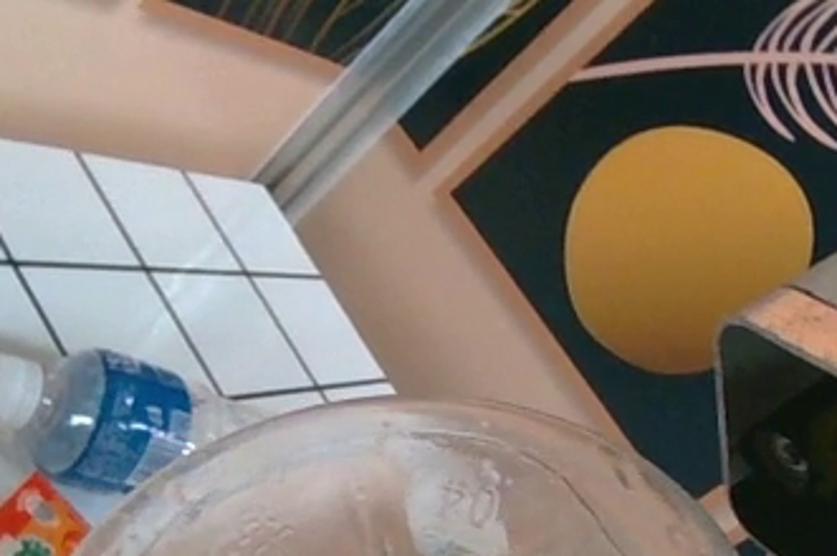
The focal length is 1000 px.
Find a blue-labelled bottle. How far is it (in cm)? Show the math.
Pixel: (99, 420)
Opposite edges: (87, 488), (131, 358)
Size in the image = sqrt((131 - 87)^2 + (488 - 358)^2) = 137 px
Actual size: about 6.2 cm
Distance from the camera = focal length * actual size / size in the image = 1000 * 6.2 / 137 = 45.3 cm
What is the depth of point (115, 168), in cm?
66.6
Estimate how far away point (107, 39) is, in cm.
60.0
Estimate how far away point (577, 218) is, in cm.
75.4
